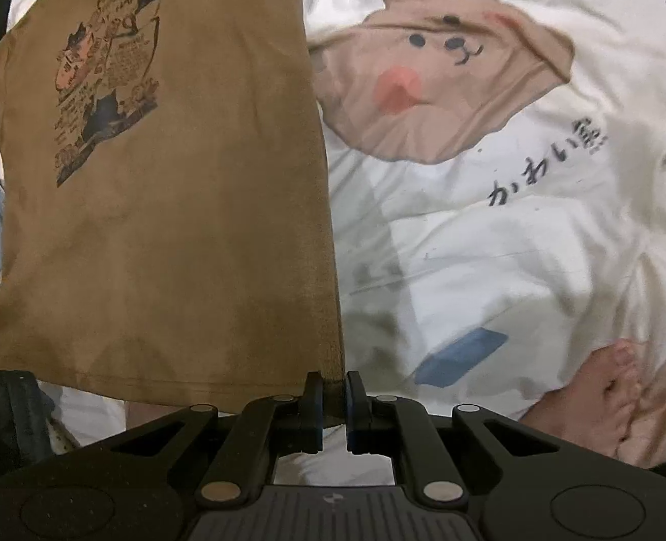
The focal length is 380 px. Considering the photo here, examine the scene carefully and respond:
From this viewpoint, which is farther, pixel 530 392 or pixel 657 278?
pixel 530 392

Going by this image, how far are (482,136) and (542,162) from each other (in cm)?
4.5

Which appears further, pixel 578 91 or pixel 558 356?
pixel 558 356

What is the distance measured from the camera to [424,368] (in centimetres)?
27.2

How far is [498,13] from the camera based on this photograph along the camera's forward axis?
206mm

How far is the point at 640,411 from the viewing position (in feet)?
0.69

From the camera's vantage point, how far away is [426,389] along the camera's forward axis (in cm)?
27.5

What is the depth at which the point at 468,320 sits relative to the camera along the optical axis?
0.26m

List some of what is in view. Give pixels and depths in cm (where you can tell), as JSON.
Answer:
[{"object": "brown T-shirt", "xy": [161, 232]}, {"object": "white bed cover", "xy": [516, 252], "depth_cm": 23.8}]

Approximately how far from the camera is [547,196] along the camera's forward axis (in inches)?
8.86

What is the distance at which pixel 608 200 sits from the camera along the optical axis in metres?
0.20

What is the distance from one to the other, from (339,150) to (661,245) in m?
0.24

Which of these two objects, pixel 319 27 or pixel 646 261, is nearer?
pixel 646 261

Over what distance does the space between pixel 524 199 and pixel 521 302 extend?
2.82 inches

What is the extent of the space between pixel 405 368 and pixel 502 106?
0.20 meters

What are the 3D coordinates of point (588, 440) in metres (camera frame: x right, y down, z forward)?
(0.201, 0.129, 0.225)

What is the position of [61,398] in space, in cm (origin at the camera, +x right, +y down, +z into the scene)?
(-39.8, 17.8, 42.6)

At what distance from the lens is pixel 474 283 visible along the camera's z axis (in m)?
0.25
